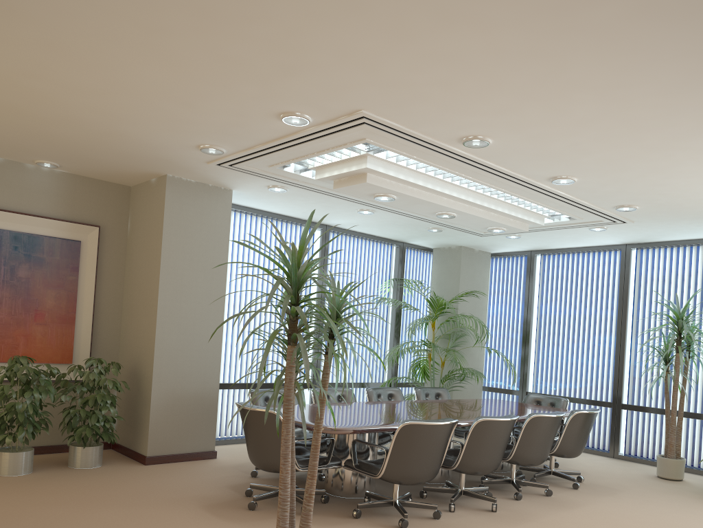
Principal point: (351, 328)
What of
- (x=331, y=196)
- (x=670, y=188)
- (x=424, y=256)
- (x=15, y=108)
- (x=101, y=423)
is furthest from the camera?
(x=424, y=256)

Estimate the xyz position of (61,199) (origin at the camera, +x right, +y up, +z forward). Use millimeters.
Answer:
(-3127, 1394, 6527)

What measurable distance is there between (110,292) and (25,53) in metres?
3.58

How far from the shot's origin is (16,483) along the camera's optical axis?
5.28 metres

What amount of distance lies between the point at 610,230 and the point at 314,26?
5824mm

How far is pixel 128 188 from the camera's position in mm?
7011

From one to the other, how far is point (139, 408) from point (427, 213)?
3.76 metres

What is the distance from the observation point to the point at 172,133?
4990 millimetres

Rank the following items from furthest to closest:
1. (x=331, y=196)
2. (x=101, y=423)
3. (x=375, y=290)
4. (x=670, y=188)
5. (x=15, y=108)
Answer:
(x=375, y=290), (x=331, y=196), (x=101, y=423), (x=670, y=188), (x=15, y=108)

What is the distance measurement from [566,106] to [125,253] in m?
5.10

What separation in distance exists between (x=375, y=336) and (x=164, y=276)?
4010mm

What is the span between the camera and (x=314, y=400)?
683cm

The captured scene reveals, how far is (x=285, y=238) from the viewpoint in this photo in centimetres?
837

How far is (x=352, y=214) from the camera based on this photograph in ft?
25.7

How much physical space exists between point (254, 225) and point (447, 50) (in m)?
5.05

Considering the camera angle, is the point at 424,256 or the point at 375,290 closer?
the point at 375,290

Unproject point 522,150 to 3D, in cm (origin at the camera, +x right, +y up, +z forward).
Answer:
(136, 142, 484)

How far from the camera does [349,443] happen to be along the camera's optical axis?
555cm

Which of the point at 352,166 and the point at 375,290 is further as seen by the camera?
the point at 375,290

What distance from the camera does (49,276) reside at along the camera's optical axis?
6439 millimetres

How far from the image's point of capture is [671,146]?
451cm

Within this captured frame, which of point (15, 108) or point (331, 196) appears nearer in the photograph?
point (15, 108)

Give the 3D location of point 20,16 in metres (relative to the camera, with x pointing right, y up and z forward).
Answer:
(-1.74, 1.65, 3.19)
